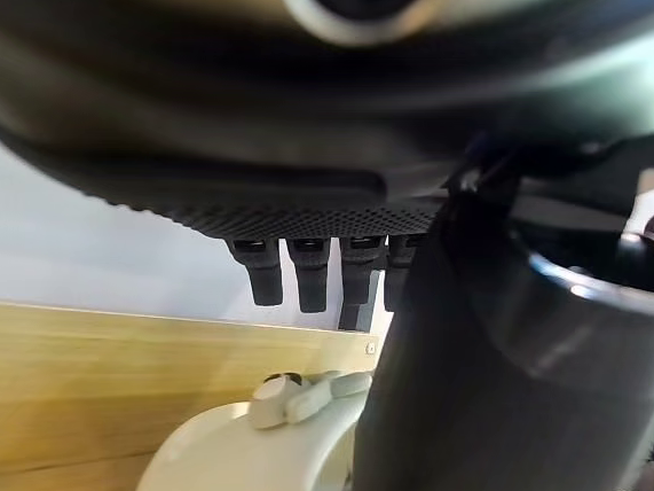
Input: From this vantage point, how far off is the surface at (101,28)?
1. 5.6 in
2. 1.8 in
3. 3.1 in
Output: 2
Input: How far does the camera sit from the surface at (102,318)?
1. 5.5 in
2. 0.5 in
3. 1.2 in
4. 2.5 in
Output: 1
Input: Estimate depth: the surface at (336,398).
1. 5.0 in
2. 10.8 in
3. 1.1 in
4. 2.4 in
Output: 1
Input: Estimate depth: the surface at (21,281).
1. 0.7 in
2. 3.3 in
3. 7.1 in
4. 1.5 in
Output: 3
